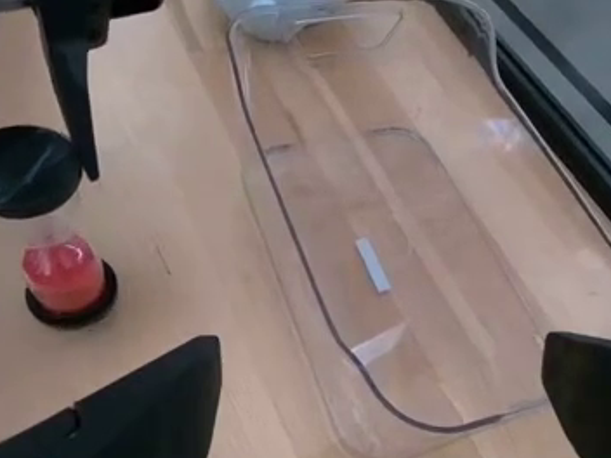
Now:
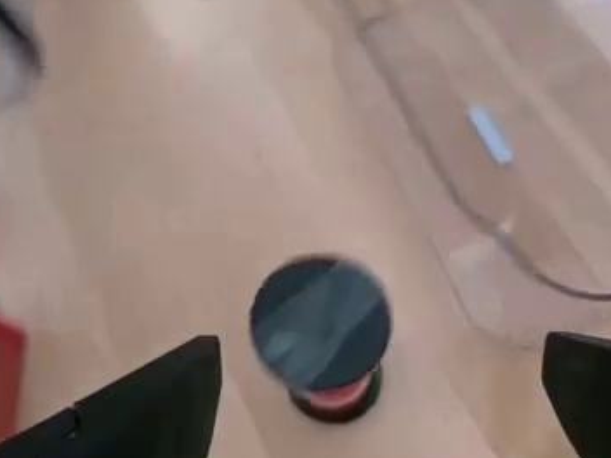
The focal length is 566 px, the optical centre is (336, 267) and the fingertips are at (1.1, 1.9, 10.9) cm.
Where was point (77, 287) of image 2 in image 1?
out of view
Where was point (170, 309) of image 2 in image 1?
[40, 396]
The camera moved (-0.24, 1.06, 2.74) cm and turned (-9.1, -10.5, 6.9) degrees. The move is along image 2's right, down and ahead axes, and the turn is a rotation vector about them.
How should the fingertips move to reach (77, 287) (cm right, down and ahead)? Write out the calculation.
In image 1: out of view, so can't triangulate
Depth ≈ 30.4 cm
Right of the camera = (x - centre x) · depth / focal length = (77 - 336) · 30.4 / 566 = -13.9 cm
Down from the camera = (y - centre y) · depth / focal length = (287 - 267) · 30.4 / 566 = 1.1 cm
Offset = (right, down, depth) - fingertips = (-13.9, 1.1, 30.4) - (1.1, 1.9, 10.9) = (-15.0, -0.8, 19.5) cm
Between the fingers? no
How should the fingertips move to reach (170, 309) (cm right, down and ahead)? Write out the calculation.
In image 1: (40, 396)
Lens distortion: small
With the camera's turn undone = (40, 396) rotated by (9.1, 10.5, -6.9) degrees = (178, 324)
Disparity in y = 324 - 309 = 15 px
Pixels from centre = 324 - 267 = 57 px
Depth = (focal length · move down - pixels from centre · move ahead) / disparity = (566 · 1.06 - 57 · 2.74) / 15 = (599.96 - 156.18) / 15 = 443.78 / 15 = 29.6 cm
Right of the camera = (x - centre x) · depth / focal length = (170 - 336) · 29.6 / 566 = -8.7 cm
Down from the camera = (y - centre y) · depth / focal length = (309 - 267) · 29.6 / 566 = 2.2 cm
Offset = (right, down, depth) - fingertips = (-8.7, 2.2, 29.6) - (1.1, 1.9, 10.9) = (-9.8, 0.3, 18.7) cm
Between the fingers? no
